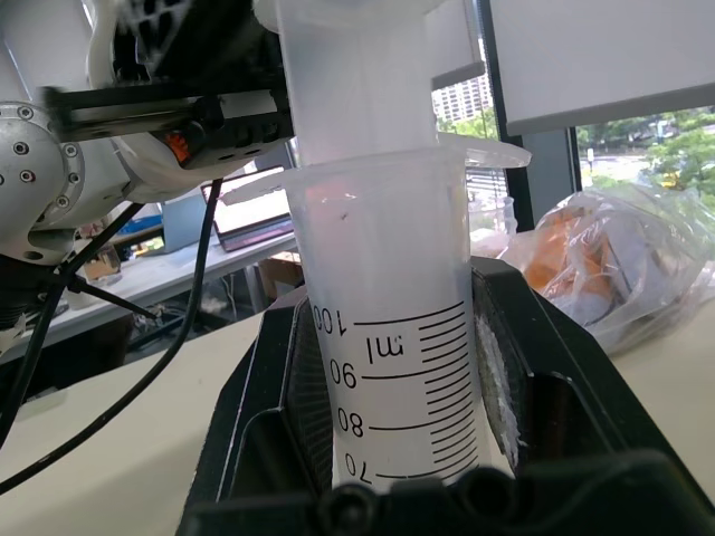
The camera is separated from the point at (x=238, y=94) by 124 millimeters.
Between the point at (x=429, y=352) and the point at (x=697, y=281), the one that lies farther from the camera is the point at (x=697, y=281).
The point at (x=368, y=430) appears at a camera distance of 83 millimeters.
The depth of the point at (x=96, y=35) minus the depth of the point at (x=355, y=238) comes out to 54 millimeters.
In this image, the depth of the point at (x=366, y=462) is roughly 85 millimeters.
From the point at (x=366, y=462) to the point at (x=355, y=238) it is 44 millimeters.
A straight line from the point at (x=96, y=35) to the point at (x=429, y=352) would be 132 millimeters long.
